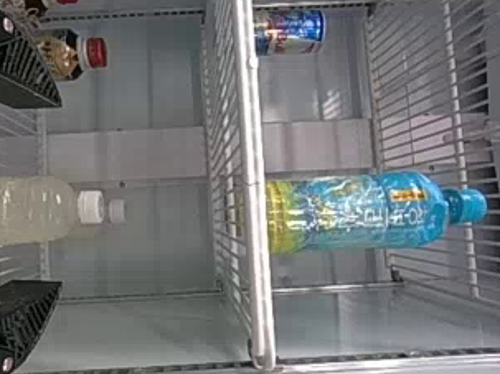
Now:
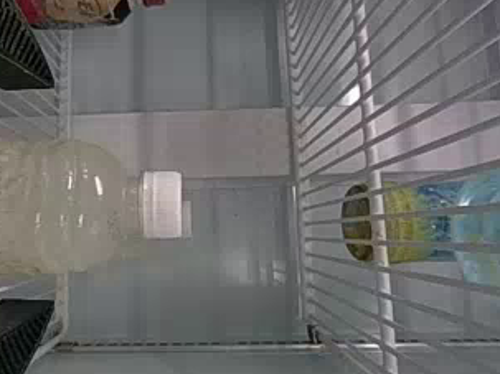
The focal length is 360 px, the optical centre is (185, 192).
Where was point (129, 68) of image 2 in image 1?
[89, 97]
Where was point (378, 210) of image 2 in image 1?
[229, 203]
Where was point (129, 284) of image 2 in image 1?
[94, 256]
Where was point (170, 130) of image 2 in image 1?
[120, 145]
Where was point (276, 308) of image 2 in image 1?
[198, 270]
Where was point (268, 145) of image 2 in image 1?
[190, 154]
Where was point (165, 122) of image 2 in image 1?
[116, 139]
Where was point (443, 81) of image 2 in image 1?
[319, 104]
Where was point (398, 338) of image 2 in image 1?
[279, 287]
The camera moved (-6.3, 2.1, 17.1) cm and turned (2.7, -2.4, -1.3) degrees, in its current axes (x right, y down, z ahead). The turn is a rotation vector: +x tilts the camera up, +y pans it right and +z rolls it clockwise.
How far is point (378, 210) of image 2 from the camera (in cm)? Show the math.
Same point in image 1: (229, 203)
Lens distortion: small
With the camera's turn undone = (229, 203) rotated by (-2.7, 2.4, 1.3) degrees = (244, 221)
Parallax in x = 244 − 378 = -134 px
Pixels from centre = 244 − 185 = 59 px
Depth = (focal length × move right − pixels from centre × move ahead) ÷ parallax = (360 × (-6.3) − 59 × 17.1) ÷ (-134) = (-2268 − 1008.9) ÷ (-134) = -3276.9 ÷ (-134) = 24.5 cm
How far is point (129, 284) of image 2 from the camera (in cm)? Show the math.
Same point in image 1: (94, 256)
Lens distortion: small
With the camera's turn undone = (94, 256) rotated by (-2.7, 2.4, 1.3) degrees = (107, 271)
Parallax in x = 107 − 129 = -22 px
Pixels from centre = 107 − 185 = -78 px
Depth = (focal length × move right − pixels from centre × move ahead) ÷ parallax = (360 × (-6.3) − (-78) × 17.1) ÷ (-22) = (-2268 − (-1333.8)) ÷ (-22) = -934.2 ÷ (-22) = 42.5 cm
